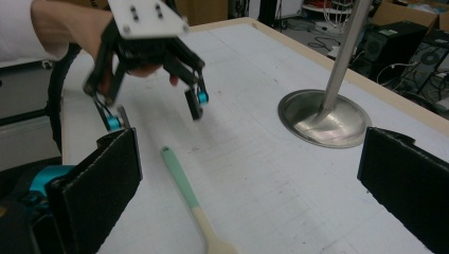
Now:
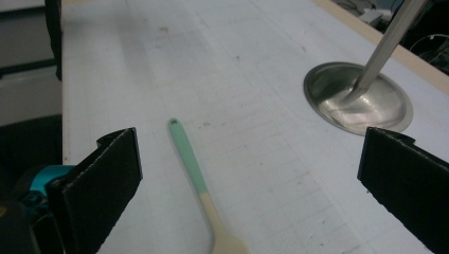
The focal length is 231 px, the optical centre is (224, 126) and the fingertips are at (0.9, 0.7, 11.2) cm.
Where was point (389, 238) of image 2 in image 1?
[361, 231]
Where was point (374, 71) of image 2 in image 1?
[333, 92]
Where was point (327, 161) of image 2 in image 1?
[304, 171]
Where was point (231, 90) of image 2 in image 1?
[215, 119]
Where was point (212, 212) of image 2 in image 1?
[204, 223]
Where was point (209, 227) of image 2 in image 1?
[202, 236]
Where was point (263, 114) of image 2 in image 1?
[244, 137]
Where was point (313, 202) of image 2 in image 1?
[294, 207]
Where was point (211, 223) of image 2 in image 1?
[204, 233]
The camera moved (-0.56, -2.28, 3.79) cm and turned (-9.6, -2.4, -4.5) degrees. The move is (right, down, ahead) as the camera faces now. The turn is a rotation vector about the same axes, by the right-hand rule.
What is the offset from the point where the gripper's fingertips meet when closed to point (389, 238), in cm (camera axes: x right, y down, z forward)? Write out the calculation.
Same point in image 1: (361, 231)
Lens distortion: small
Corrected for the turn = (361, 231) rotated by (9.6, 2.4, 4.5) degrees = (358, 199)
Parallax in y = 199 − 238 = -39 px
Pixels from centre = 199 − 126 = 73 px
Depth = (focal length × move down − pixels from centre × move ahead) / parallax = (231 × (-2.28) − 73 × 3.79) / (-39) = (-526.68 − 276.67) / (-39) = -803.35 / (-39) = 20.6 cm
Right of the camera = (x − centre x) × depth / focal length = (389 − 224) × 20.6 / 231 = 14.7 cm
Down from the camera = (y − centre y) × depth / focal length = (238 − 126) × 20.6 / 231 = 10.0 cm
From the fingertips = (right, down, depth) − fingertips = (14.7, 10.0, 20.6) − (0.9, 0.7, 11.2) = (13.8, 9.3, 9.4) cm
Would the fingertips close on that exact spot? no
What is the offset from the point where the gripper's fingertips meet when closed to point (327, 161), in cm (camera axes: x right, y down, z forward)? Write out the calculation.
Same point in image 1: (304, 171)
Lens distortion: small
Corrected for the turn = (304, 171) rotated by (9.6, 2.4, 4.5) degrees = (311, 139)
Parallax in y = 139 − 161 = -22 px
Pixels from centre = 139 − 126 = 13 px
Depth = (focal length × move down − pixels from centre × move ahead) / parallax = (231 × (-2.28) − 13 × 3.79) / (-22) = (-526.68 − 49.27) / (-22) = -575.95 / (-22) = 26.2 cm
Right of the camera = (x − centre x) × depth / focal length = (327 − 224) × 26.2 / 231 = 11.7 cm
Down from the camera = (y − centre y) × depth / focal length = (161 − 126) × 26.2 / 231 = 4.0 cm
From the fingertips = (right, down, depth) − fingertips = (11.7, 4.0, 26.2) − (0.9, 0.7, 11.2) = (10.8, 3.3, 15.0) cm
Would the fingertips close on that exact spot? no
